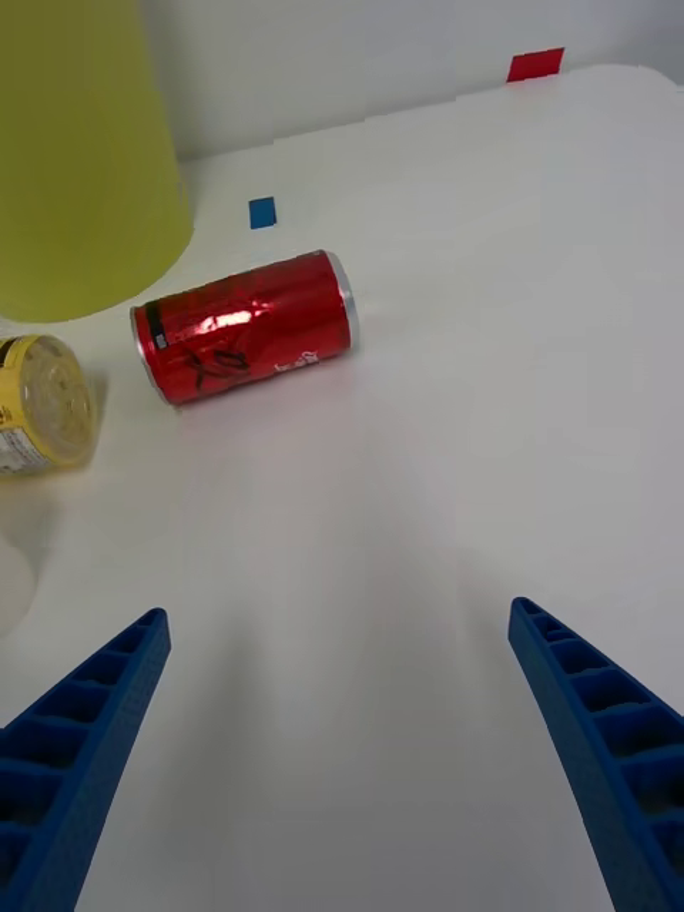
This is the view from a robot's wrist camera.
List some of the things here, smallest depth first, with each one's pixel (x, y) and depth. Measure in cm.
1. yellow plastic container: [47, 412]; 25.4 cm
2. red soda can: [258, 324]; 26.5 cm
3. yellow plastic container: [94, 210]; 31.4 cm

